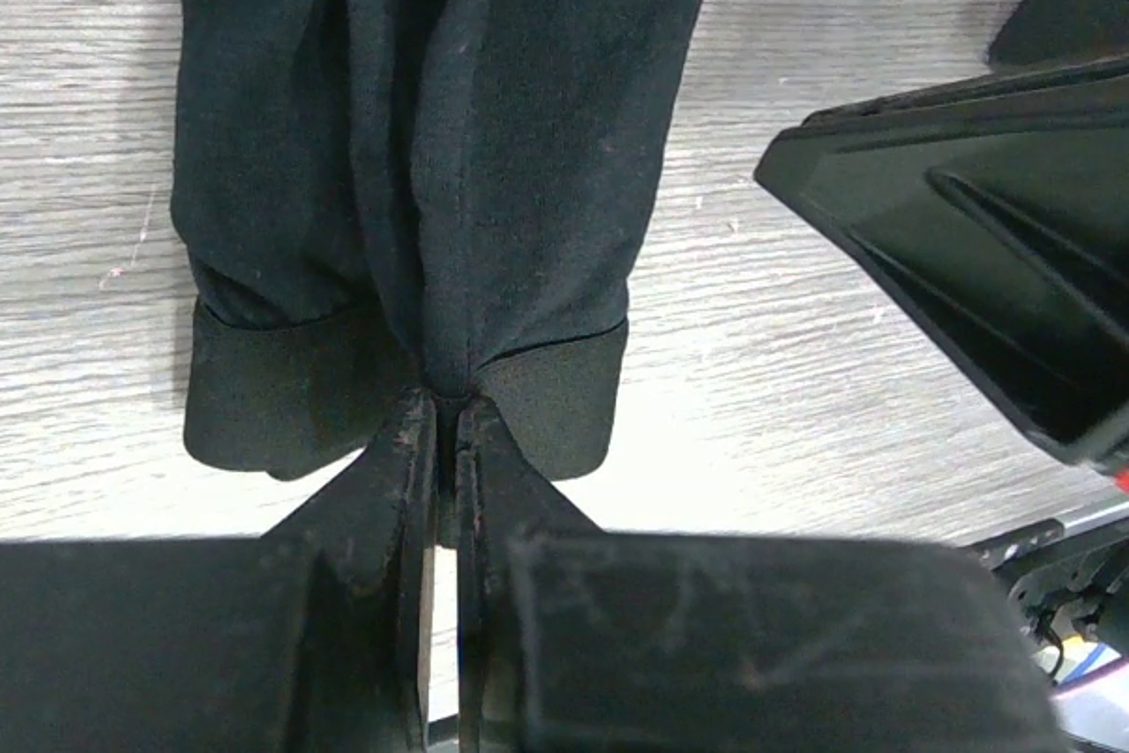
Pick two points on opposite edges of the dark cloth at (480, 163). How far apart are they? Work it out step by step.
True span ≈ 9.3 cm
Opposite edges: (177, 162), (660, 165)
Span in pixels = √((660 − 177)² + (165 − 162)²) = 483 px
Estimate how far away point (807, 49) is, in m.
0.205
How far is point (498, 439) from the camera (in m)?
0.115
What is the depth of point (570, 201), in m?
0.154
